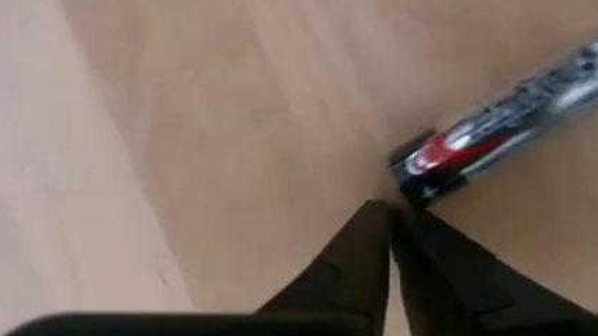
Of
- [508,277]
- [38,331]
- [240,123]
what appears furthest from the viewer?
[240,123]

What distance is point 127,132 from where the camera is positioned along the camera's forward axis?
0.399ft

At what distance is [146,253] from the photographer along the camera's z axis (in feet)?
0.417

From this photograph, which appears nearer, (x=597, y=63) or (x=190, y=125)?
(x=597, y=63)

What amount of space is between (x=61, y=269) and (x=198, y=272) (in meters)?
0.044

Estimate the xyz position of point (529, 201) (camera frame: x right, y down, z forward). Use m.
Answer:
(0.047, 0.007, 0.088)

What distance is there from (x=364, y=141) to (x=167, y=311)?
0.236 ft

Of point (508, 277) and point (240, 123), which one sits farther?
point (240, 123)

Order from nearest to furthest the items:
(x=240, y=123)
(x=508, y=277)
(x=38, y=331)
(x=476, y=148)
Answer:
(x=38, y=331)
(x=508, y=277)
(x=476, y=148)
(x=240, y=123)

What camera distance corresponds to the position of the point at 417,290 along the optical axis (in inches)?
3.41

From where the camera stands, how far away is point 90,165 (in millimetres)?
128

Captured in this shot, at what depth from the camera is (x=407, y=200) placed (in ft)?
0.312

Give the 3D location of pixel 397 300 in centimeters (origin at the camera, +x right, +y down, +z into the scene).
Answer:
(2.3, 3.0, 10.4)

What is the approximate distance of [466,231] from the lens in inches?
3.71

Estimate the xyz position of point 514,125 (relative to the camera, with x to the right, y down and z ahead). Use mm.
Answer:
(41, -8, 82)

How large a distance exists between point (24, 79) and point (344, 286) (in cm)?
11.1

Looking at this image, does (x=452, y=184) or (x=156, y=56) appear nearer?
(x=452, y=184)

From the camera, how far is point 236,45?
0.106m

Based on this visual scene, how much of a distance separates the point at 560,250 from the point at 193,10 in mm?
97

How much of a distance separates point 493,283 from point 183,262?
84mm

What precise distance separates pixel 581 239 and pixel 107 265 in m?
0.119

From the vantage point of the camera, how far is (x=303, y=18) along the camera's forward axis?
0.099m

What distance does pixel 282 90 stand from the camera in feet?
0.341
